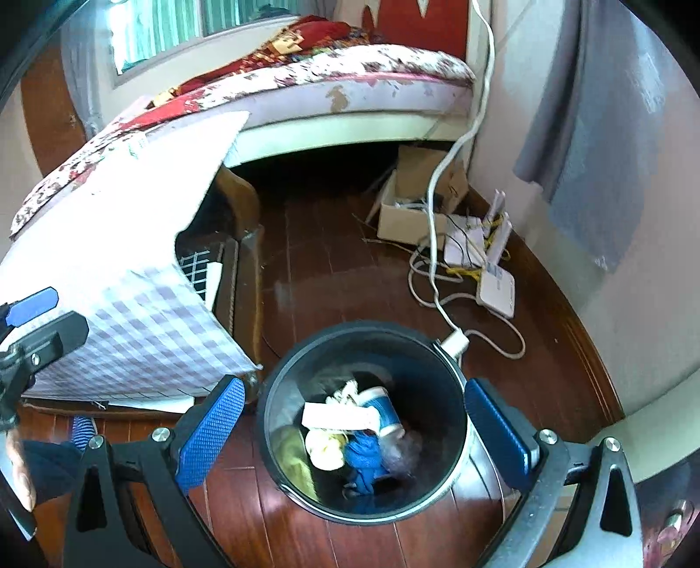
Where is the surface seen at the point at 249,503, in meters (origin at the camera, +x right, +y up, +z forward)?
(-0.196, -0.387, 0.379)

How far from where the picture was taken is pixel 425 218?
0.702m

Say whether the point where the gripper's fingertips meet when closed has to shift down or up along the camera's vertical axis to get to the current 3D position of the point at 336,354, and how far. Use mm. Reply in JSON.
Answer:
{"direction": "down", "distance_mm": 37}

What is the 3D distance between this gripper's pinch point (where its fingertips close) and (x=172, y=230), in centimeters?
17.5

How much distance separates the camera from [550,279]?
59.3cm

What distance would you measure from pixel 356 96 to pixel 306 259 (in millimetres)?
492

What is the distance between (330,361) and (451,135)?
80.4 cm

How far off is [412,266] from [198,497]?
0.777m

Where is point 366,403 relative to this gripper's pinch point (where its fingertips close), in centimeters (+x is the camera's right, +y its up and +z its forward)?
(2.2, -13.3, 29.1)

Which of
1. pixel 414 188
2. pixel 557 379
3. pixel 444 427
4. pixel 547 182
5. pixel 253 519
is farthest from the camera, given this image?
pixel 414 188

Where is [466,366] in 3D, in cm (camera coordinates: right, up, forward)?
(25.2, -14.4, 54.3)

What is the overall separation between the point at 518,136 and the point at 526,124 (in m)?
0.055

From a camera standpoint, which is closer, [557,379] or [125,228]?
[125,228]

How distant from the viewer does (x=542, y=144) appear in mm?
352

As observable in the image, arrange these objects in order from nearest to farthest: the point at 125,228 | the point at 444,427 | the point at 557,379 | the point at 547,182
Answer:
the point at 125,228
the point at 444,427
the point at 547,182
the point at 557,379

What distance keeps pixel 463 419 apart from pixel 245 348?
1.331ft

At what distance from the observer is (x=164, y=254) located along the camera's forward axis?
0.158m

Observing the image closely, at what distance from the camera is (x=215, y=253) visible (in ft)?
2.214

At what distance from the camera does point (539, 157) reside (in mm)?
376

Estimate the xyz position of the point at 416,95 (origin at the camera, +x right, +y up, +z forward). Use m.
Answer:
(0.183, 0.589, 0.586)

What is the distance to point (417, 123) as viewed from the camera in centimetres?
67.3

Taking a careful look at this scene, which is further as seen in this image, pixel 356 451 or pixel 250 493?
pixel 250 493

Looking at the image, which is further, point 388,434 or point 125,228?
point 388,434

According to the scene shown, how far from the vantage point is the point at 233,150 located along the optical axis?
1.994ft

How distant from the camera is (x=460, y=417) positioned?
271mm

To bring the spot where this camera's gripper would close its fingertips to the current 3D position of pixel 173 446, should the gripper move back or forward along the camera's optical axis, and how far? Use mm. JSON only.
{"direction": "back", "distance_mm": 70}

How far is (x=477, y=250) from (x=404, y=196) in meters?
0.341
